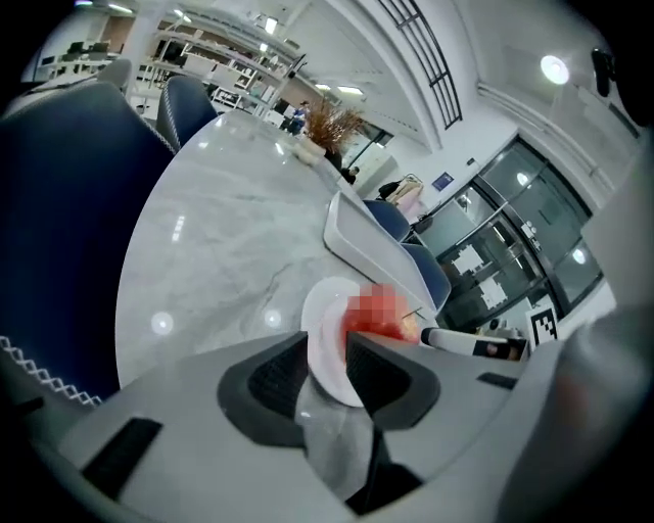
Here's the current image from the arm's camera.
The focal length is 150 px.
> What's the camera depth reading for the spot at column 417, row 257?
70.7 cm
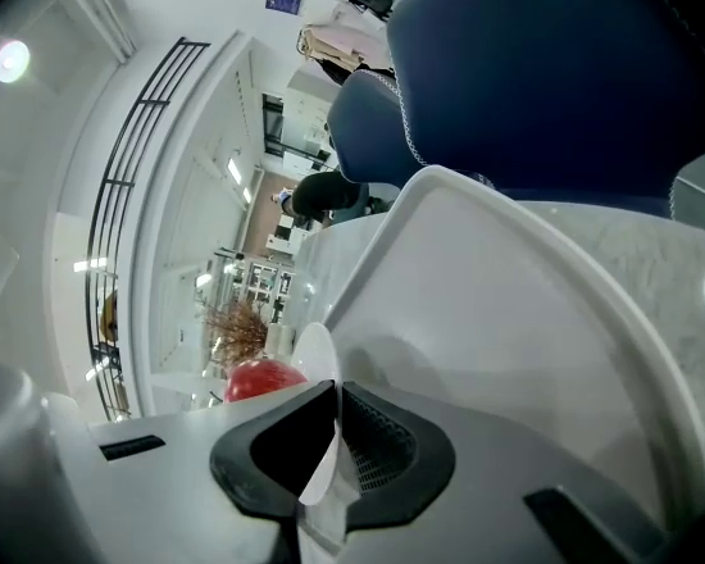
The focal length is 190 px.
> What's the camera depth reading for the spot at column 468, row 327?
10.1 cm
